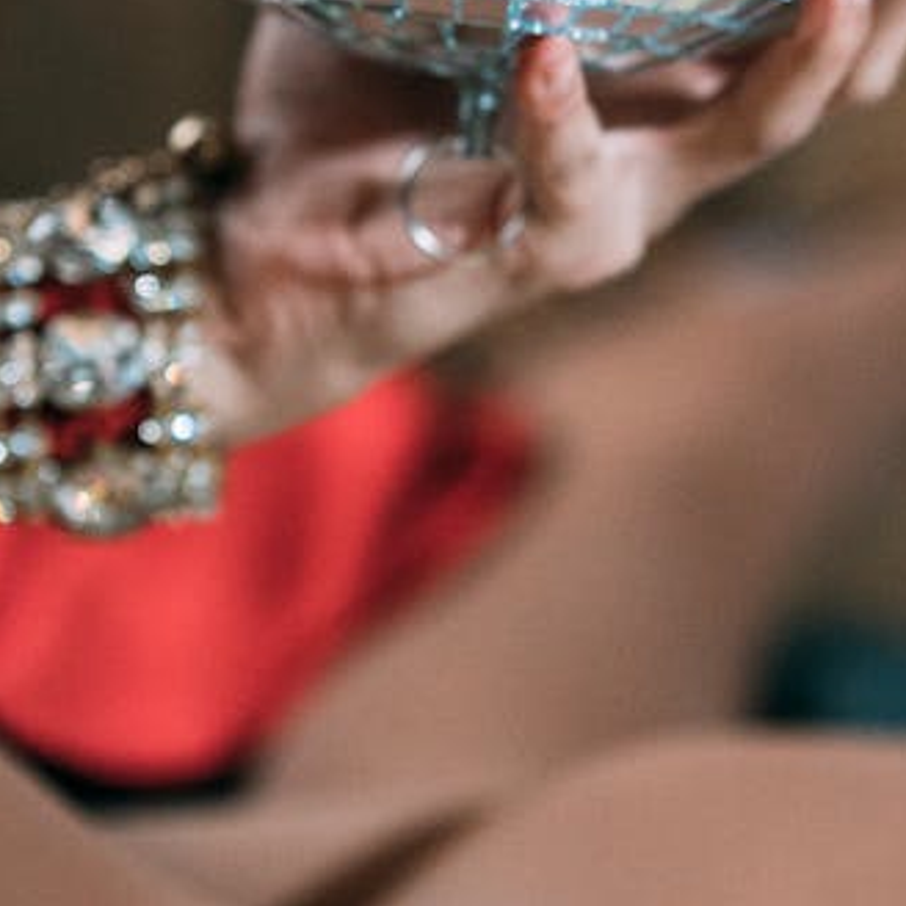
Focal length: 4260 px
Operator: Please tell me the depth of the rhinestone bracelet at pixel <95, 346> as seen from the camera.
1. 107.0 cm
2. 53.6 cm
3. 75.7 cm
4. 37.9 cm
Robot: 3
